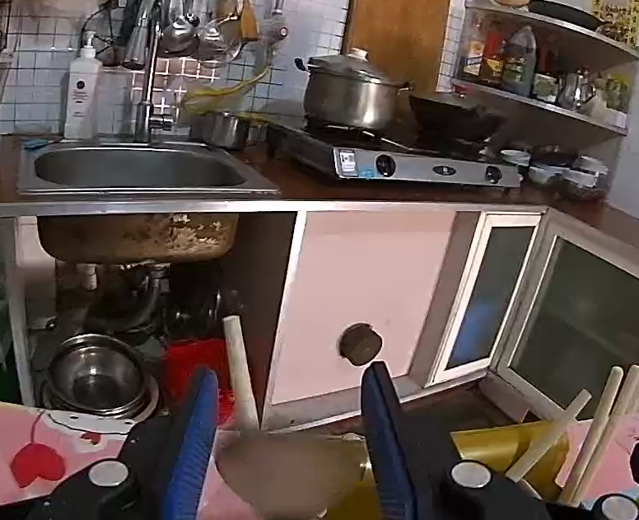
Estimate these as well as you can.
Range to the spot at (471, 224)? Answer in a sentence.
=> The camera sees the spot at (471, 224) at a depth of 137.4 cm.
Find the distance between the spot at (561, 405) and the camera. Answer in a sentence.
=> From the viewpoint of this photo, the spot at (561, 405) is 150.6 cm away.
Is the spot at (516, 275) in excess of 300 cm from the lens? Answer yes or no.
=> no
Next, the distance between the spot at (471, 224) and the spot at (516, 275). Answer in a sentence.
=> The spot at (471, 224) and the spot at (516, 275) are 33.4 cm apart.
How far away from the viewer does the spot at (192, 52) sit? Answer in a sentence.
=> From where the picture was taken, the spot at (192, 52) is about 124.5 cm away.
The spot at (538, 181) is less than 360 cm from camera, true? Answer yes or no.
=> yes
